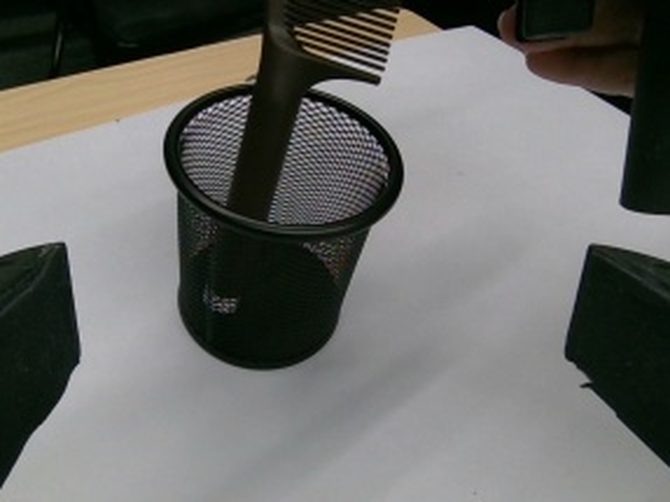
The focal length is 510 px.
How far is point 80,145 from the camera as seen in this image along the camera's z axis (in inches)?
12.32

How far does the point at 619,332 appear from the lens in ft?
0.264

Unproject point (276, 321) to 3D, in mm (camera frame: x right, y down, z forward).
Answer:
(-25, 30, 213)

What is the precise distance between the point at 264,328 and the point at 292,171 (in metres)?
0.076

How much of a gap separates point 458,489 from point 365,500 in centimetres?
4.2

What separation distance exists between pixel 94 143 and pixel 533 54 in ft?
0.848

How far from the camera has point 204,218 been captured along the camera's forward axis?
0.571 feet

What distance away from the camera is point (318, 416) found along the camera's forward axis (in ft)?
0.749

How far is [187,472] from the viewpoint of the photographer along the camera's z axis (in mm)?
200

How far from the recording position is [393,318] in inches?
10.80

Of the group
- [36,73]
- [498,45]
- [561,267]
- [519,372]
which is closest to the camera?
[519,372]

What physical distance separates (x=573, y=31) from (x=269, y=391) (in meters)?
0.181

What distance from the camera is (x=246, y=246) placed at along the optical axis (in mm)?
176

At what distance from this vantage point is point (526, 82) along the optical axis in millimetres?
483

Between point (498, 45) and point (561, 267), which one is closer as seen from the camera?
point (561, 267)

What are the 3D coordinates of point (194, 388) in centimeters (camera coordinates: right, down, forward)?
(-6.4, 6.3, 22.4)

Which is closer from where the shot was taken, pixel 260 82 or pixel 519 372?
pixel 260 82

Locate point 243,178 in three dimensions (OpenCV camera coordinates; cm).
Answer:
(-3.6, -2.8, 19.5)

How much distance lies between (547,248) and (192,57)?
332 mm

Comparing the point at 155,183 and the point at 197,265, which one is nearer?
the point at 197,265

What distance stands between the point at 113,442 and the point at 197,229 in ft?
0.321

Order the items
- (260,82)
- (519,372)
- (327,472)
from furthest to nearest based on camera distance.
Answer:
(519,372)
(327,472)
(260,82)

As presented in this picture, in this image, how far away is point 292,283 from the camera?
0.638ft
